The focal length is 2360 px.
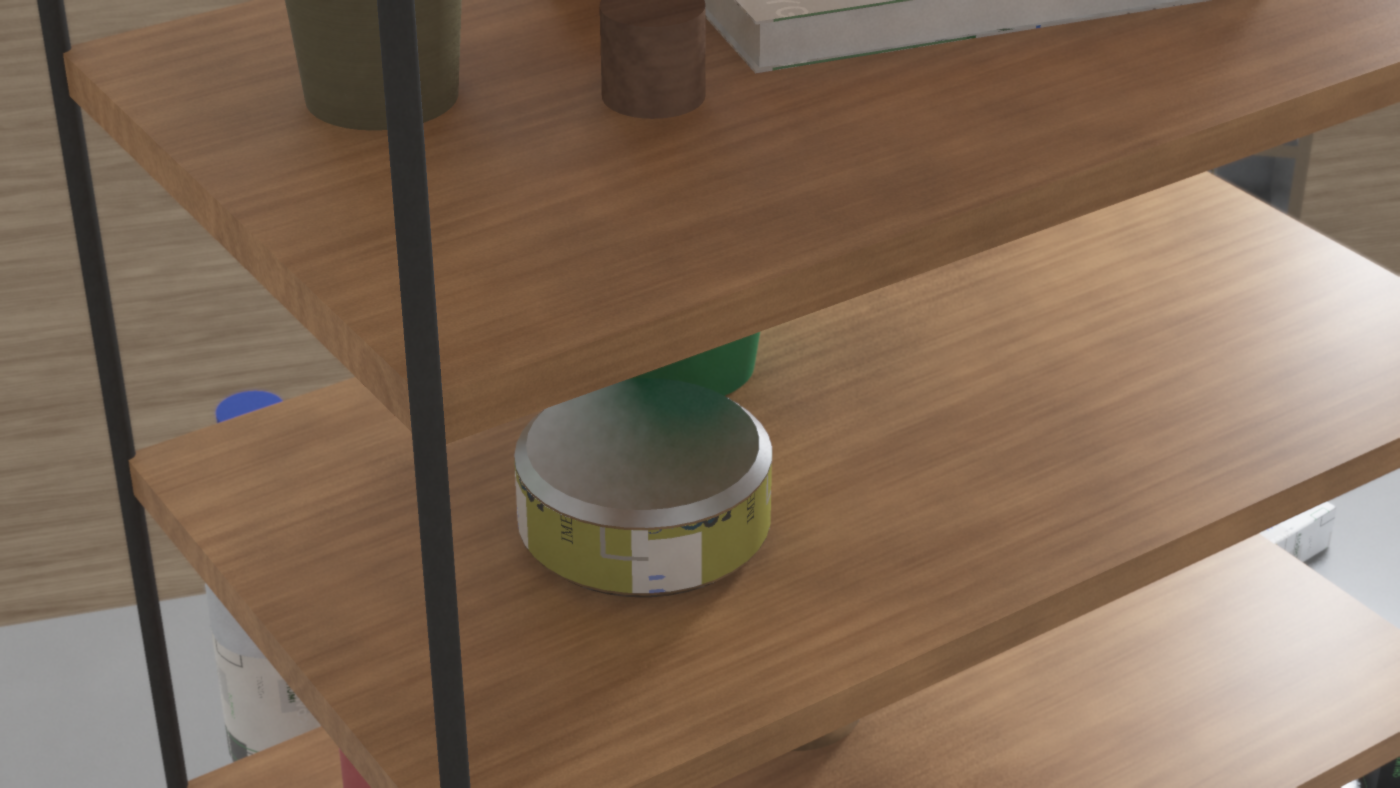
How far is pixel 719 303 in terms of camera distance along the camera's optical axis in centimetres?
62.1

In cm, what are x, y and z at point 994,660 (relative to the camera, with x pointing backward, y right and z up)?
(-98.2, 12.2, -11.1)

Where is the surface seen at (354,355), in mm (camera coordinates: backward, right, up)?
(-611, -89, 10)

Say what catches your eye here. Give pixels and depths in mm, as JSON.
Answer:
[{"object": "can", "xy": [644, 488], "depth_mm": 756}]

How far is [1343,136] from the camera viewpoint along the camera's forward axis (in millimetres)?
3428

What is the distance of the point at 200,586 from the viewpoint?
2.54 m

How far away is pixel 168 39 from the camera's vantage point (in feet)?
2.47

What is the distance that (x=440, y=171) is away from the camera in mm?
679

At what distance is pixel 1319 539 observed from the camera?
132.3cm

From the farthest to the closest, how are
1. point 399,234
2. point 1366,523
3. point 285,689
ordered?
point 1366,523, point 285,689, point 399,234

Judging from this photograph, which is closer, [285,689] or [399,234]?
[399,234]

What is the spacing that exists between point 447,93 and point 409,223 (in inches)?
6.63

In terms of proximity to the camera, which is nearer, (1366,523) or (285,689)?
(285,689)

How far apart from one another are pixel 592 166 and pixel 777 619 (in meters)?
0.17

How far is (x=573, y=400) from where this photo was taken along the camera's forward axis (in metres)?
0.80

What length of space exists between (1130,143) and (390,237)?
218mm

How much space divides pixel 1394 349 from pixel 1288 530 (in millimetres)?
424

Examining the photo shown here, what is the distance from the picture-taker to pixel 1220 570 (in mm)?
1034
